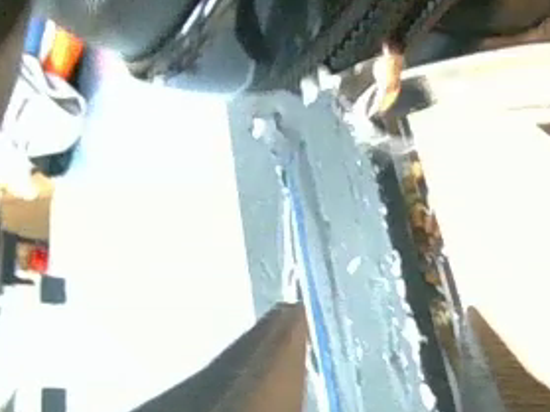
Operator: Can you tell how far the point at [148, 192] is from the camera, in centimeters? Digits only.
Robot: 61.0
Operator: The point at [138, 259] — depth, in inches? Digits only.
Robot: 24.3
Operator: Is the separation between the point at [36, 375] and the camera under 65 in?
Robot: Yes.
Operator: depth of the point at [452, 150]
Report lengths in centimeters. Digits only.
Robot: 28.4
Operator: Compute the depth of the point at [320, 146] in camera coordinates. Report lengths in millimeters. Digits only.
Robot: 376
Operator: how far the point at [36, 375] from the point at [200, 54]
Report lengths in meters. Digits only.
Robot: 0.749
